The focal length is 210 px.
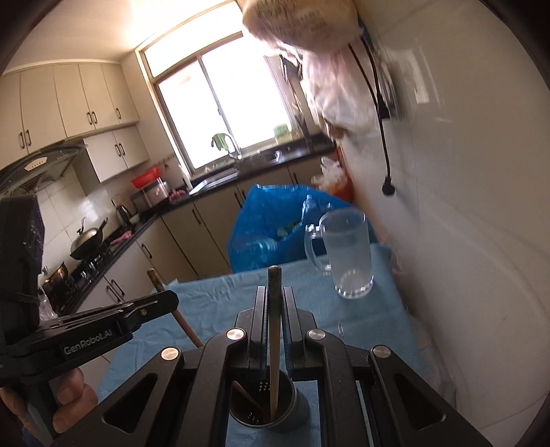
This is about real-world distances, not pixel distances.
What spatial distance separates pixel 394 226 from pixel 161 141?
2.12 m

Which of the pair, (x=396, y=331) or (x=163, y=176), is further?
(x=163, y=176)

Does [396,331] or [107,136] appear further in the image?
[107,136]

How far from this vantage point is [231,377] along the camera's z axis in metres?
0.07

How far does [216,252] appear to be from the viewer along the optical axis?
173.0cm

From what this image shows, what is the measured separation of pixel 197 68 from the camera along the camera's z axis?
144.6 cm

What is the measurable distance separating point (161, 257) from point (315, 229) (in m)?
1.47

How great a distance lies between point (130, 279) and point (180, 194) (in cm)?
91.1

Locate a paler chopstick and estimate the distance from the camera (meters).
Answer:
(274, 309), 0.110 meters

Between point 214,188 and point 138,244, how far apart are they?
0.69 metres

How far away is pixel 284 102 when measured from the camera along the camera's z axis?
5.162 ft

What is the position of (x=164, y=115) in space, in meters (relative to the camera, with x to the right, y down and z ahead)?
(-1.087, -1.258, 1.687)

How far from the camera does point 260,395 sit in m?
0.21

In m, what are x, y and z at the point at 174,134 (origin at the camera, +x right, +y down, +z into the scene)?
(-0.989, -1.058, 1.799)

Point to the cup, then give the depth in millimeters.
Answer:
(265,405), 201 millimeters

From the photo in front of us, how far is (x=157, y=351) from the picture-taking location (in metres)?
0.40

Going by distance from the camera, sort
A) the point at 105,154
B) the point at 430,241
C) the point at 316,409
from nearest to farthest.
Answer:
the point at 316,409, the point at 430,241, the point at 105,154

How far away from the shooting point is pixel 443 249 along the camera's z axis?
0.29 m

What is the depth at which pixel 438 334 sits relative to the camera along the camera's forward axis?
0.33 meters
